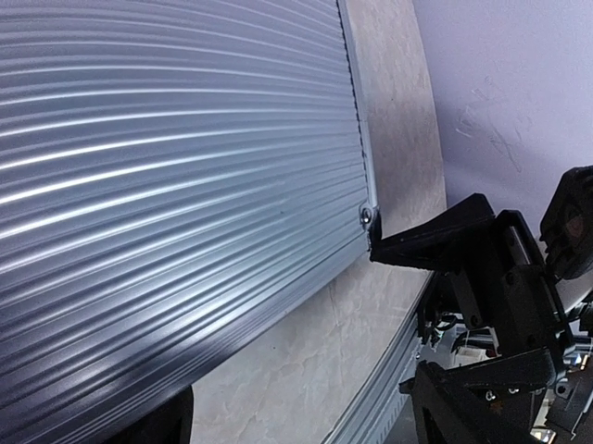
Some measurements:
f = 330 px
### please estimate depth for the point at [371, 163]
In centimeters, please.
13.1 cm

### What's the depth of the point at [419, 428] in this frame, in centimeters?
8.3 cm

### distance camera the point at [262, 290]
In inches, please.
3.2 in

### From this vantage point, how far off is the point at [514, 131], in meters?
0.509 m

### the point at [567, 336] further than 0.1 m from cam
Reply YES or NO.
YES

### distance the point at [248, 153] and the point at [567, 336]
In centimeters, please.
18.2 cm

